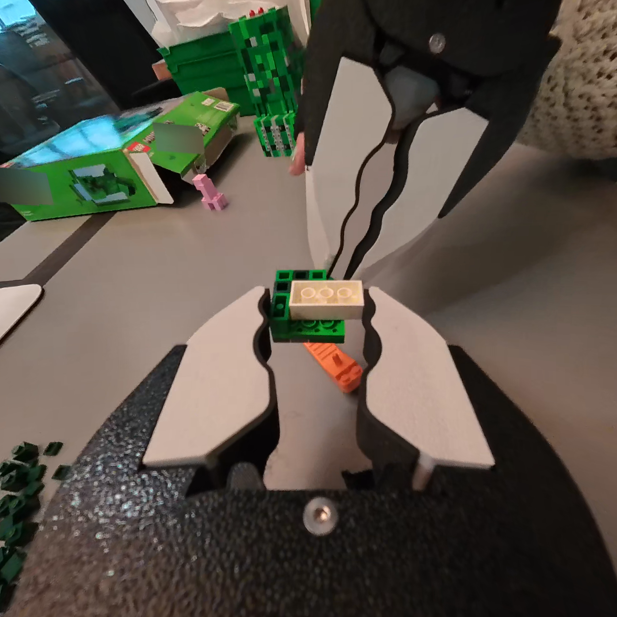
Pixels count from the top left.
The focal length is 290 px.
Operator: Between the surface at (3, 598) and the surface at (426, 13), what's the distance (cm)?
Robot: 30.6 cm.
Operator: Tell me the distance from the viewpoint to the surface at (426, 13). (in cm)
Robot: 10.5 cm.
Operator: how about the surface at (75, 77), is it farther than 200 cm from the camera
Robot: Yes.
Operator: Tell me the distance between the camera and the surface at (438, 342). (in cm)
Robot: 9.3 cm.
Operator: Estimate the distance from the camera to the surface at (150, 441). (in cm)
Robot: 6.5 cm.
